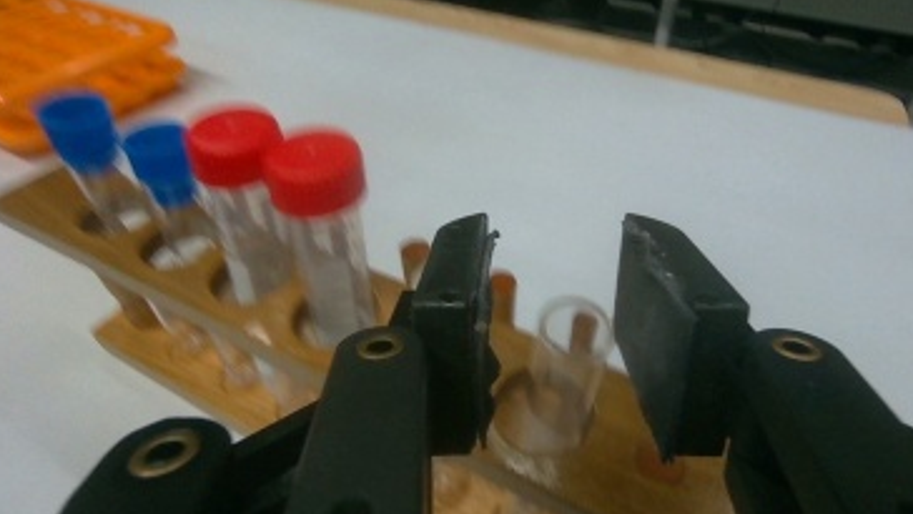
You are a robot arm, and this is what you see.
**Question:** Tracing a straight line with your finger from the test tube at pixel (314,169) toward the blue cap at pixel (73,116), do you move right or left?
**Answer:** left

**Question:** Scanning the image like a line of Arabic text, which would you come to first, the test tube or the blue cap at pixel (73,116)?
**Answer:** the test tube

